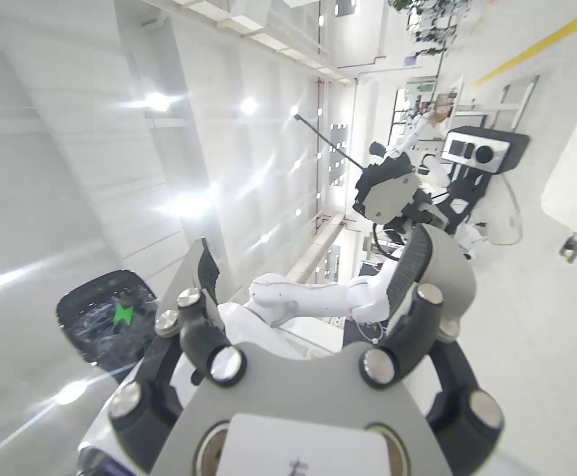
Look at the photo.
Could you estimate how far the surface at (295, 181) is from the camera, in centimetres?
677.8 cm
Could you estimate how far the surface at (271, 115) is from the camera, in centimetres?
529.5 cm
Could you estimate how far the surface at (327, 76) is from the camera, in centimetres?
643.3 cm
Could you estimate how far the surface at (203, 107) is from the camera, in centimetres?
358.5 cm
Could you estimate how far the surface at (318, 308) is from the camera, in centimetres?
50.6 cm
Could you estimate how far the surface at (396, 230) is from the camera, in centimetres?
27.3 cm
